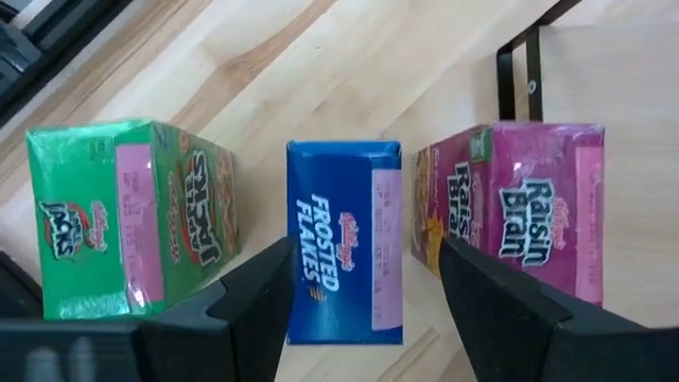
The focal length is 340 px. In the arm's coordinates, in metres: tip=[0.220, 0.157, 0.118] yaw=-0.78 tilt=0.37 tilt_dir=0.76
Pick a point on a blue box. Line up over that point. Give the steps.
Blue box: pixel (345, 239)
Where the gripper would land: (371, 251)
Offset right in the picture ≈ -0.009 m
Offset up in the picture ≈ 0.004 m
Picture right, in the arm's axes = (cos(yaw), sin(yaw)) = (cos(-0.78), sin(-0.78)) = (0.711, -0.703)
Picture up, in the arm's axes = (-sin(yaw), cos(yaw)) = (0.703, 0.711)
Move = offset right × picture right + offset up × picture up = -0.009 × (0.711, -0.703) + 0.004 × (0.703, 0.711) = (-0.004, 0.009) m
Target = tip + move = (0.220, 0.157) + (-0.004, 0.009) = (0.216, 0.166) m
Distance to move = √((-0.004)² + 0.009²) = 0.010 m
Already lined up (within 0.02 m)? 0.010 < 0.02, so yes
